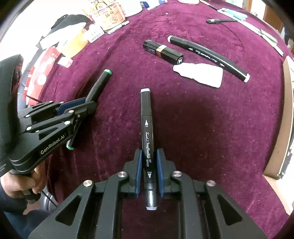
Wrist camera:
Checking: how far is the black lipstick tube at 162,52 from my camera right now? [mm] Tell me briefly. The black lipstick tube at 162,52 sits about 139 mm away.
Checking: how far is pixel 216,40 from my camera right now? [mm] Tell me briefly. Pixel 216,40 sits about 138 mm away.
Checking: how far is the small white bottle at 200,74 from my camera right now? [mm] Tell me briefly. The small white bottle at 200,74 sits about 116 mm away.
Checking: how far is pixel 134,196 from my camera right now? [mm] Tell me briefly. Pixel 134,196 sits about 66 mm away.
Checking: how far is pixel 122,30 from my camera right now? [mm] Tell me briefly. Pixel 122,30 sits about 206 mm away.
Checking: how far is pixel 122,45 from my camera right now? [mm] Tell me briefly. Pixel 122,45 sits about 185 mm away.
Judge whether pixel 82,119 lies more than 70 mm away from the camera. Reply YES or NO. YES
